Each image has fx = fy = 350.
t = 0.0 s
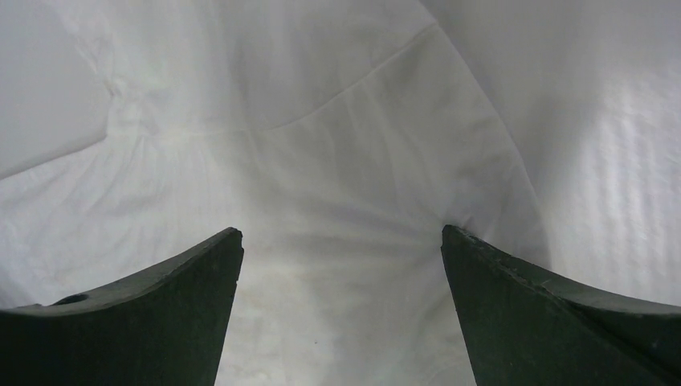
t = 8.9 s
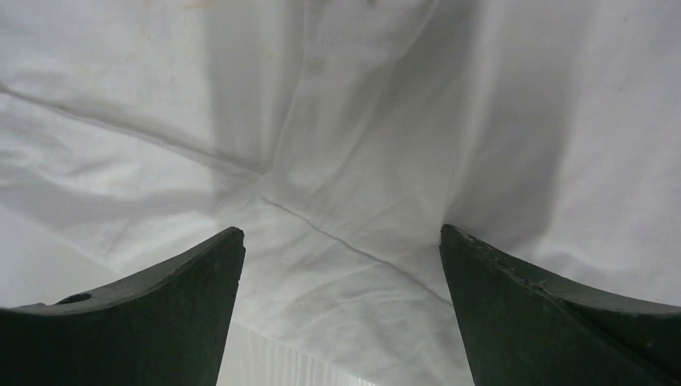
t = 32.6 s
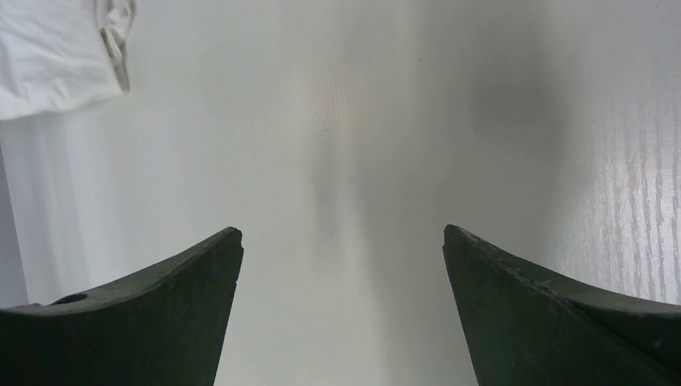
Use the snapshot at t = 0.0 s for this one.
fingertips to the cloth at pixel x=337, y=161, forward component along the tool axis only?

roughly 1.3 inches

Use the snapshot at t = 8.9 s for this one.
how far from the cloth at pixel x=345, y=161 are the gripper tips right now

roughly 1.3 inches

